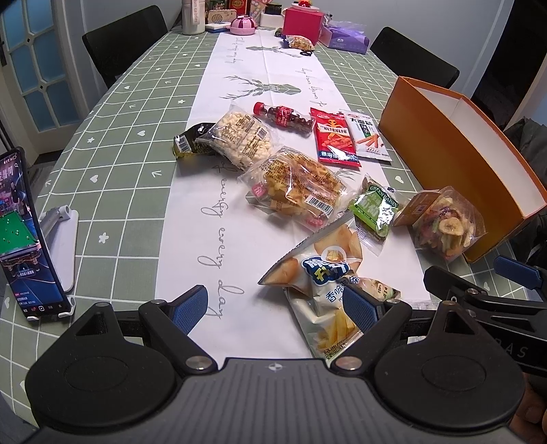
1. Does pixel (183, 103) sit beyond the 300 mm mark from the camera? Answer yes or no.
Yes
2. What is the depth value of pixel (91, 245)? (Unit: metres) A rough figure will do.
Depth: 0.24 m.
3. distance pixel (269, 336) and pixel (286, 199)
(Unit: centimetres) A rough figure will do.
Best guess: 14 cm.
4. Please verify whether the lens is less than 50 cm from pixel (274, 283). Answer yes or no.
Yes
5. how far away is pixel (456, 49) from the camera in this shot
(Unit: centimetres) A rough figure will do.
It's 85 cm away.
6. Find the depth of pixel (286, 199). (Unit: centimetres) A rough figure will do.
Estimated at 26 cm.
